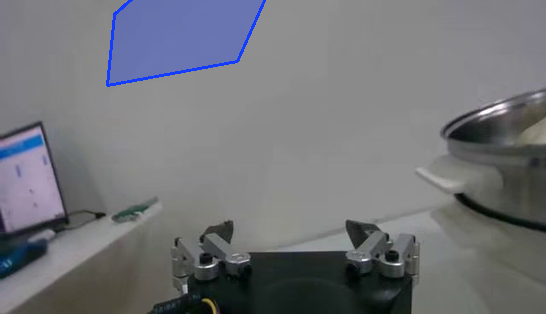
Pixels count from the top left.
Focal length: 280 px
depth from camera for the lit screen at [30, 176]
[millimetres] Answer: ~652 millimetres
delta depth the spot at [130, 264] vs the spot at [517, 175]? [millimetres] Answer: ~509 millimetres
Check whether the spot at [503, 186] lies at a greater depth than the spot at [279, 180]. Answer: no
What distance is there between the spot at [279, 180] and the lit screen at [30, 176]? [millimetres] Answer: ~585 millimetres
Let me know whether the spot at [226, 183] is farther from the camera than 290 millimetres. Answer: yes
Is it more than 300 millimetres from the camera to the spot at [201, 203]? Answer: yes
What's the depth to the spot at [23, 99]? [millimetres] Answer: ~675 millimetres
